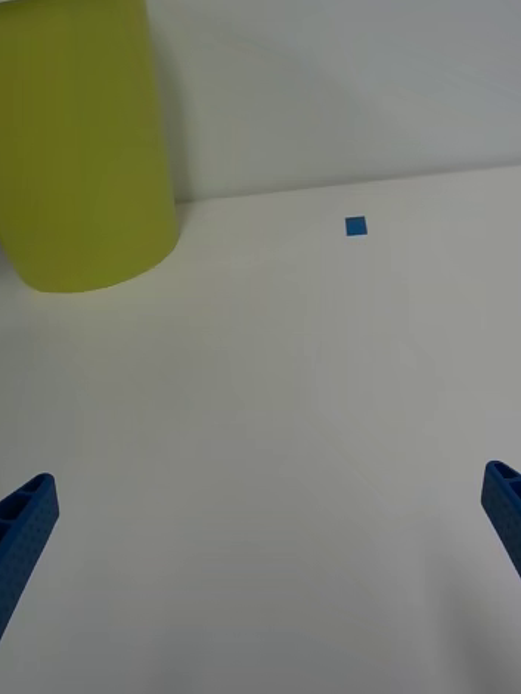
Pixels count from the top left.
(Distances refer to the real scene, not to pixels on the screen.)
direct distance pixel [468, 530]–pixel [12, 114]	0.41 metres
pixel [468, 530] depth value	0.28 metres
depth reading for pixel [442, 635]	0.24 metres
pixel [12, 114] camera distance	0.43 metres
